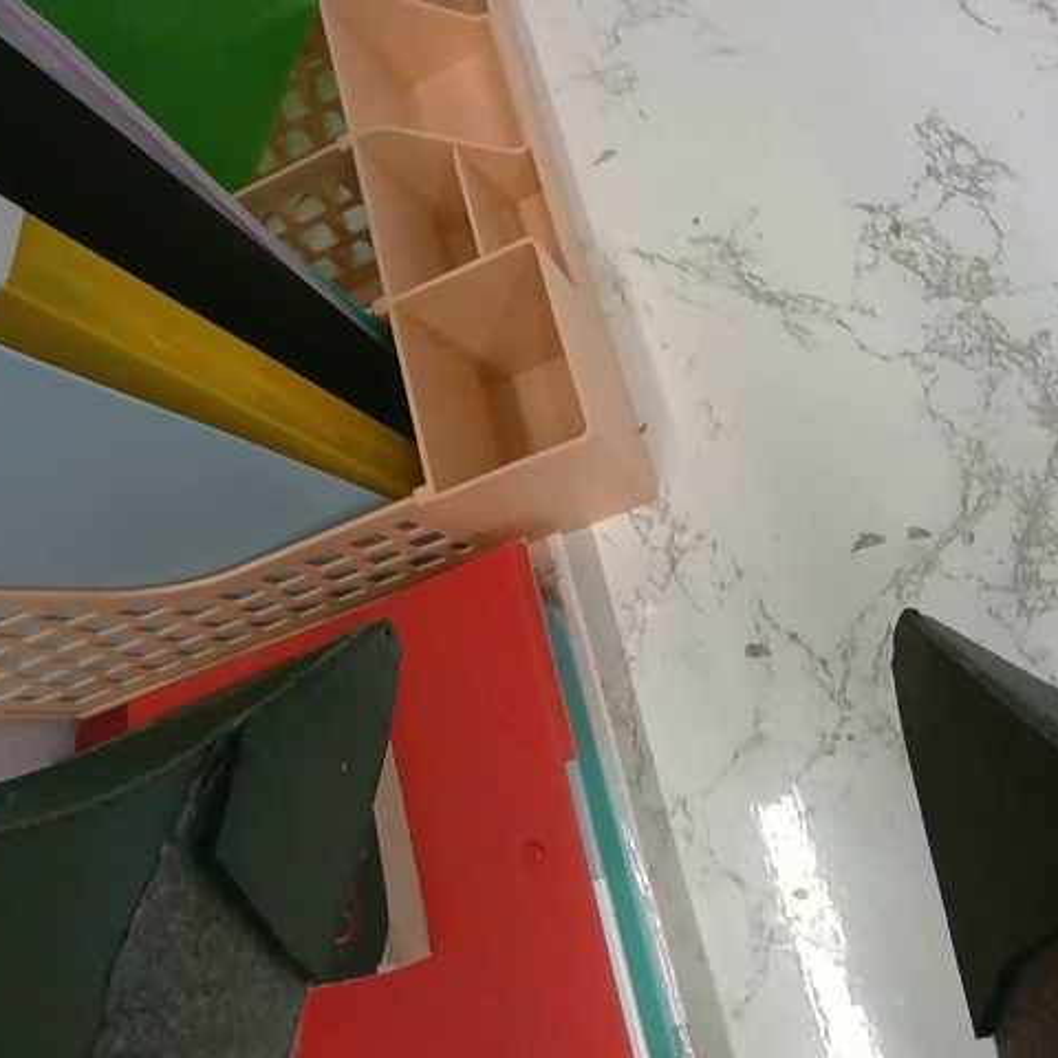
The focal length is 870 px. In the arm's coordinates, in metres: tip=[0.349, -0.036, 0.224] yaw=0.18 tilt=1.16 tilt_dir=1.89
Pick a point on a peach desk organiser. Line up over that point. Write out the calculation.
Peach desk organiser: pixel (479, 181)
Going straight down, the gripper lands at: (802, 711)
Gap right in the image ≈ -0.123 m
Gap up in the image ≈ 0.228 m
Image right, in the arm's axes = (cos(yaw), sin(yaw)) = (cos(0.18), sin(0.18)) = (0.984, 0.179)
Image up, in the arm's axes = (-sin(yaw), cos(yaw)) = (-0.179, 0.984)
Move = gap right × image right + gap up × image up = -0.123 × (0.984, 0.179) + 0.228 × (-0.179, 0.984) = (-0.162, 0.202) m
Target = tip + move = (0.349, -0.036) + (-0.162, 0.202) = (0.187, 0.166) m
Distance to move = √((-0.162)² + 0.202²) = 0.259 m
Lined up before the move (within 0.02 m)? 0.259 ≥ 0.02, so no
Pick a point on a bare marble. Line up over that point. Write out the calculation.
Bare marble: pixel (975, 298)
Going straight down, the gripper lands at: (802, 711)
Gap right in the image ≈ 0.080 m
Gap up in the image ≈ 0.165 m
Image right, in the arm's axes = (cos(yaw), sin(yaw)) = (cos(0.18), sin(0.18)) = (0.984, 0.179)
Image up, in the arm's axes = (-sin(yaw), cos(yaw)) = (-0.179, 0.984)
Move = gap right × image right + gap up × image up = 0.080 × (0.984, 0.179) + 0.165 × (-0.179, 0.984) = (0.049, 0.177) m
Target = tip + move = (0.349, -0.036) + (0.049, 0.177) = (0.398, 0.141) m
Distance to move = √(0.049² + 0.177²) = 0.184 m
Lined up before the move (within 0.02 m)? 0.184 ≥ 0.02, so no
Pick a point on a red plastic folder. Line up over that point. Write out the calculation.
Red plastic folder: pixel (514, 981)
Going straight down, the gripper lands at: (802, 711)
Gap right in the image ≈ -0.102 m
Gap up in the image ≈ -0.097 m
Image right, in the arm's axes = (cos(yaw), sin(yaw)) = (cos(0.18), sin(0.18)) = (0.984, 0.179)
Image up, in the arm's axes = (-sin(yaw), cos(yaw)) = (-0.179, 0.984)
Move = gap right × image right + gap up × image up = -0.102 × (0.984, 0.179) + (-0.097) × (-0.179, 0.984) = (-0.083, -0.114) m
Target = tip + move = (0.349, -0.036) + (-0.083, -0.114) = (0.266, -0.150) m
Distance to move = √((-0.083)² + (-0.114)²) = 0.141 m
Lined up before the move (within 0.02 m)? 0.141 ≥ 0.02, so no
